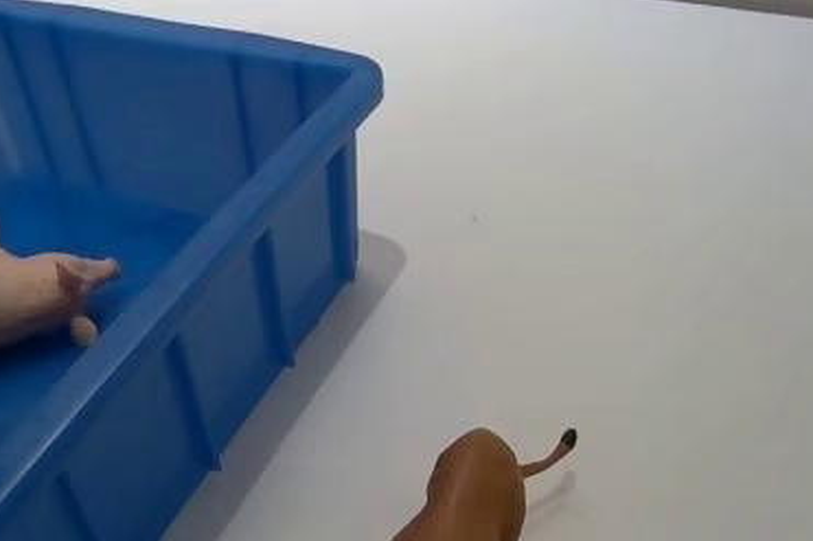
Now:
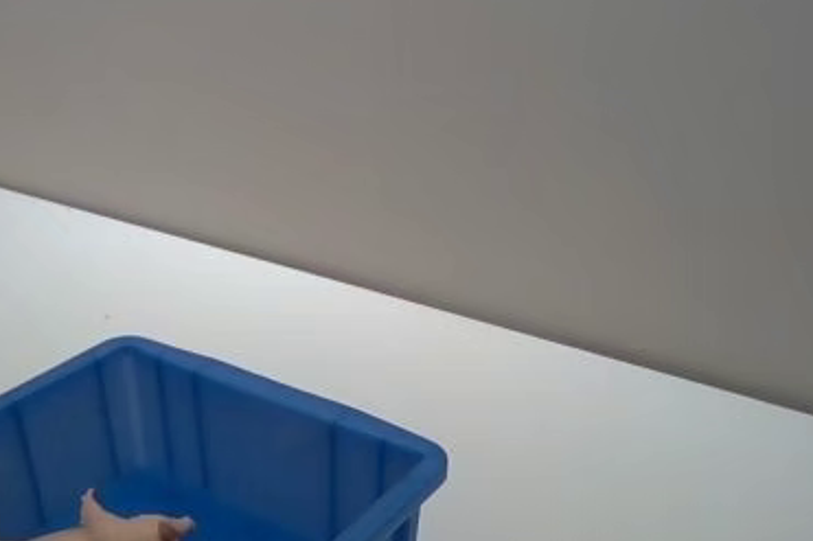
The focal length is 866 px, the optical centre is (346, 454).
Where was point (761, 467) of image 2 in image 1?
[739, 79]
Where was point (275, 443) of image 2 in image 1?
[167, 102]
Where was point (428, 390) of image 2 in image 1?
[346, 49]
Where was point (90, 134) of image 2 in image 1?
out of view
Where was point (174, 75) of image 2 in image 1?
out of view
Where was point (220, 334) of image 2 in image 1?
hidden
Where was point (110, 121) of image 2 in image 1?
out of view
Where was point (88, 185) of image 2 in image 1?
out of view
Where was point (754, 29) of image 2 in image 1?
out of view
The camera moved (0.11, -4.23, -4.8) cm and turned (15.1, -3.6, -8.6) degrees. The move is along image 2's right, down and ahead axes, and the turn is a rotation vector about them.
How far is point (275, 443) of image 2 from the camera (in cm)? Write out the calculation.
Match in image 1: (167, 102)
Lens distortion: small
Corrected for the turn = (167, 102) rotated by (-15.1, 3.6, 8.6) degrees = (267, 332)
Disparity in y = 332 - 443 = -111 px
Pixels from centre = 332 - 454 = -122 px
Depth = (focal length · move down - pixels from centre · move ahead) / disparity = (866 · (-4.23) - (-122) · (-4.8)) / (-111) = (-3663.18 - 585.6) / (-111) = -4248.78 / (-111) = 38.3 cm
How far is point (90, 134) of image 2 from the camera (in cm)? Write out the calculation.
Match in image 1: out of view, so can't triangulate
Depth ≈ 72.3 cm
